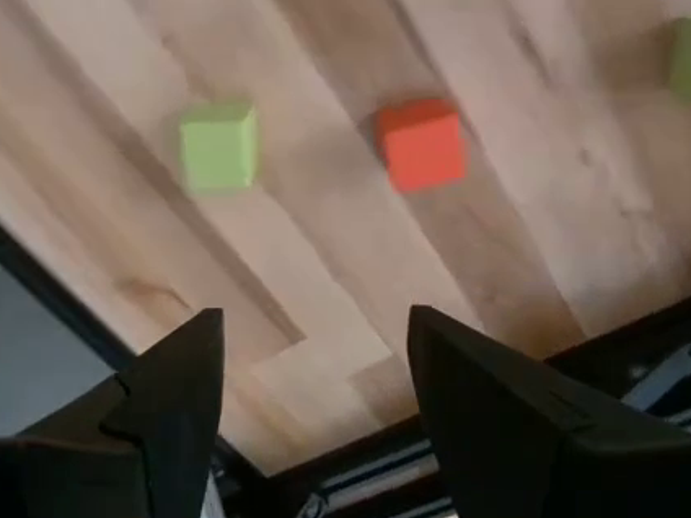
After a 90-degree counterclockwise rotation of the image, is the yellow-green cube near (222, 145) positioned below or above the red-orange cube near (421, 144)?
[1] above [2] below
[2] below

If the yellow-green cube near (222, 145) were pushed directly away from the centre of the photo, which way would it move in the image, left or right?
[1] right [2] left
[2] left

